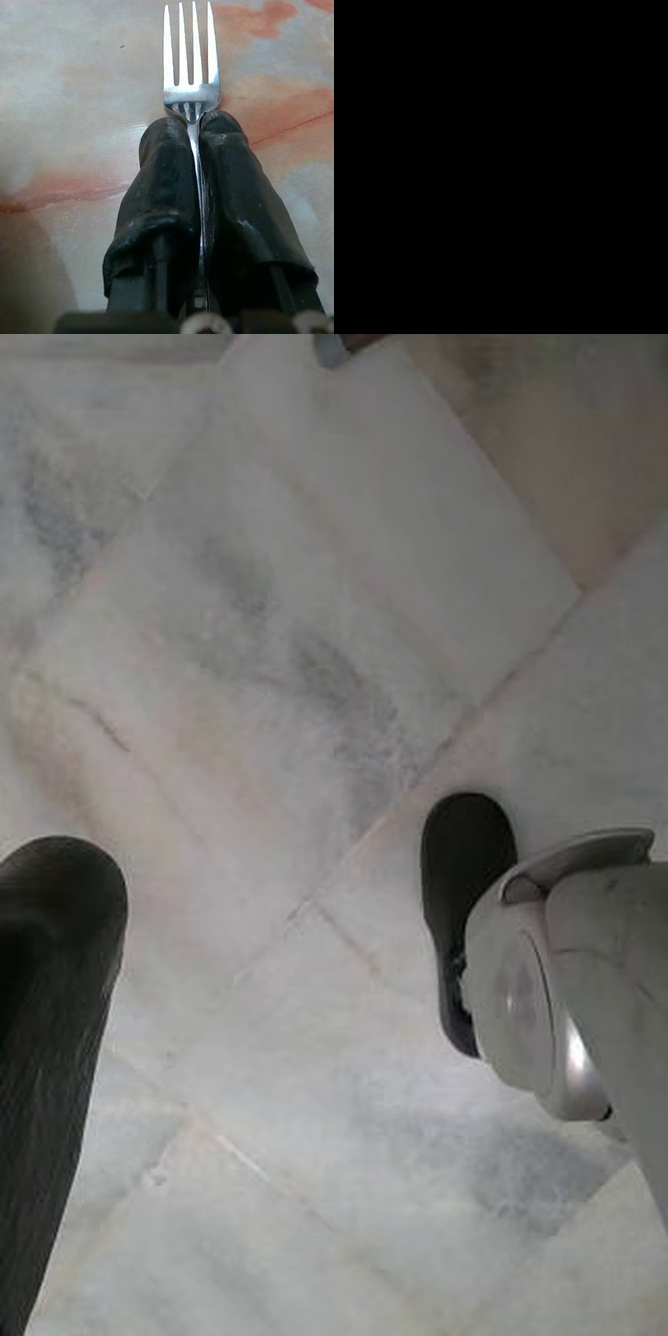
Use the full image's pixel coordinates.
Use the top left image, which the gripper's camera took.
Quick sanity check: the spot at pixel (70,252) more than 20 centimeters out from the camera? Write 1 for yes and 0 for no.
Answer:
0
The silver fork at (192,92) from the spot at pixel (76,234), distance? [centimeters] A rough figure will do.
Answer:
Somewhere around 7 centimeters.
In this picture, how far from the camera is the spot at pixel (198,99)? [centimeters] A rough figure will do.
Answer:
The spot at pixel (198,99) sits about 11 centimeters away.
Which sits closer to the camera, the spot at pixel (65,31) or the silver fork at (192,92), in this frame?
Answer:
I'd say the silver fork at (192,92).
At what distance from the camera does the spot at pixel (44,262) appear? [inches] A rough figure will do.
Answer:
It's roughly 3 inches from the lens.
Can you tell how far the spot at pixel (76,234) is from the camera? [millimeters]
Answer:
91 millimeters, roughly.
